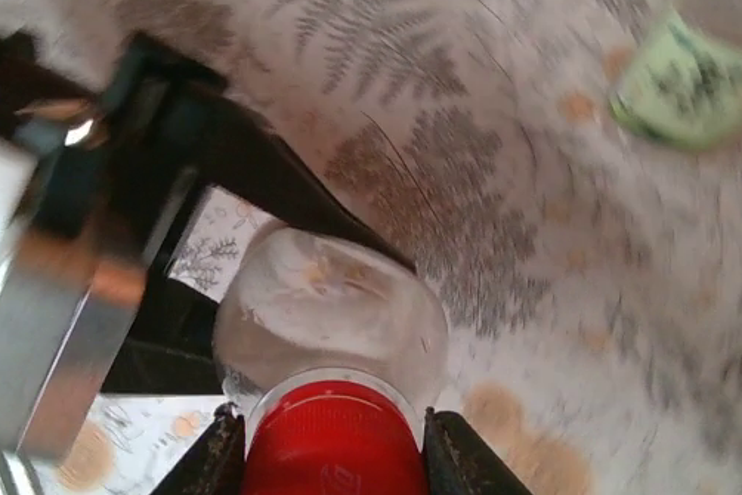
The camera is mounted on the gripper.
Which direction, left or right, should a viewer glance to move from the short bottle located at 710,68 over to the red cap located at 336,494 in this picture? left
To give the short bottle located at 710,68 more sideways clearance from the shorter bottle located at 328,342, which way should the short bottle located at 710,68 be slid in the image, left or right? right
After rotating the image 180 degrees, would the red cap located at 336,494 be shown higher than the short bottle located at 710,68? yes
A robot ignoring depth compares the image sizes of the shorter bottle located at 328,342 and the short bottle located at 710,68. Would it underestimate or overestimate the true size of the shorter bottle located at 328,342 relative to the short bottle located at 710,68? overestimate
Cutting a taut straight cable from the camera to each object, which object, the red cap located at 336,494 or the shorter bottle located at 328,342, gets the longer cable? the shorter bottle
